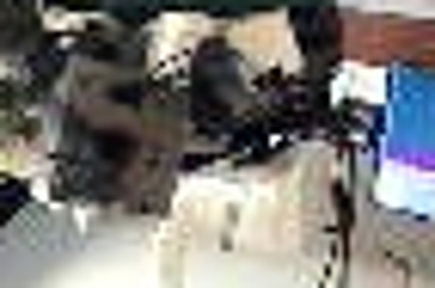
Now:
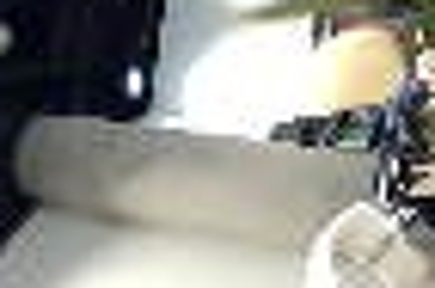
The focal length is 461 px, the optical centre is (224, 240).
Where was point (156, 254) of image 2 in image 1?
[152, 250]
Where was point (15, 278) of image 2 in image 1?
[8, 270]
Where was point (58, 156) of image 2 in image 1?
hidden
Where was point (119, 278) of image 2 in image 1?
[113, 272]
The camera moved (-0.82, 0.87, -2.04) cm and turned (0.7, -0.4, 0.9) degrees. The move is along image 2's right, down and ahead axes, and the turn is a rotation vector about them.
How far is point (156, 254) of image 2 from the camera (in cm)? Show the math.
Match in image 1: (152, 250)
Lens distortion: small
Without the rotation = (152, 250) rotated by (-0.7, 0.4, -0.9) degrees = (155, 257)
Parallax in y = 257 - 254 = 3 px, too small to triangulate
Estimated depth ~ 298.4 cm
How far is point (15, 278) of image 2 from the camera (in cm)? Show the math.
Match in image 1: (8, 270)
Lens distortion: too large to triangulate
Estimated depth ~ 300.9 cm
